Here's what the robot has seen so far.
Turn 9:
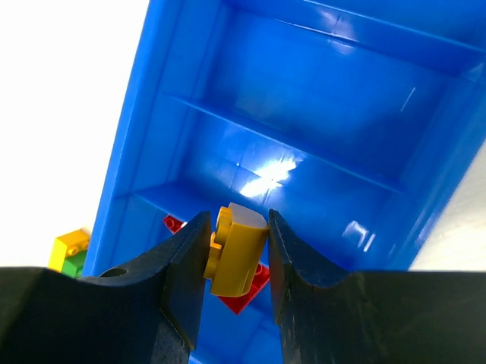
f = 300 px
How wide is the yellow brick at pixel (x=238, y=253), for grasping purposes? 2.2 centimetres.
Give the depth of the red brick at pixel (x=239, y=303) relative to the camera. 25.1 centimetres.
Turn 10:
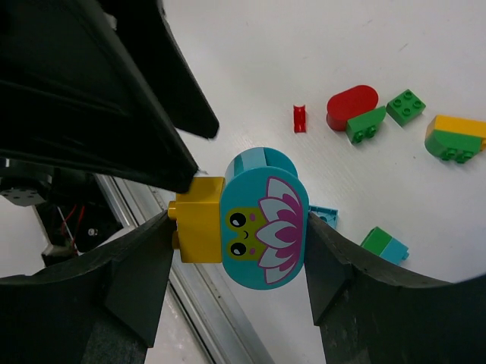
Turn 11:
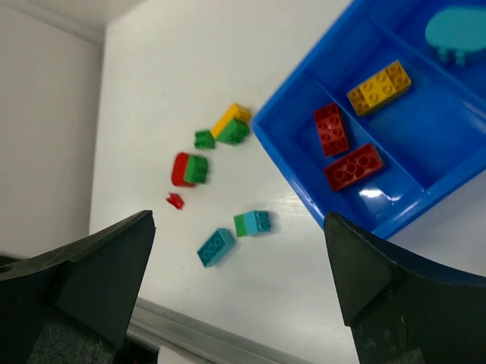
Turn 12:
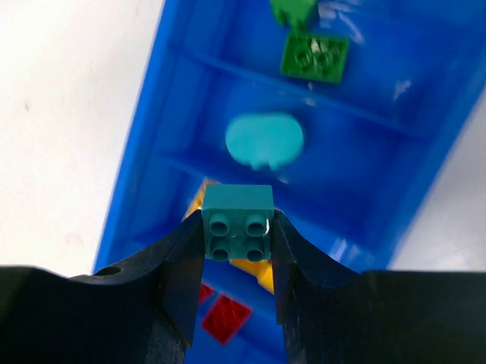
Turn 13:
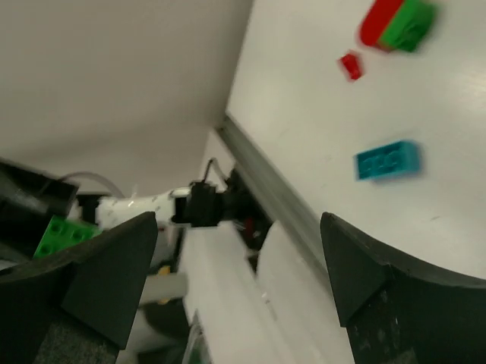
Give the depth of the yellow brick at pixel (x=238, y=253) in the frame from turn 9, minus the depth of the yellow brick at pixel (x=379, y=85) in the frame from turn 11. -20.9 centimetres.
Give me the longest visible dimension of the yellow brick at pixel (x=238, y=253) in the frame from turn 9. 4.1 centimetres.
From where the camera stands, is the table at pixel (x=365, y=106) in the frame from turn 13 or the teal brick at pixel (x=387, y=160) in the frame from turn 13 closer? The teal brick.
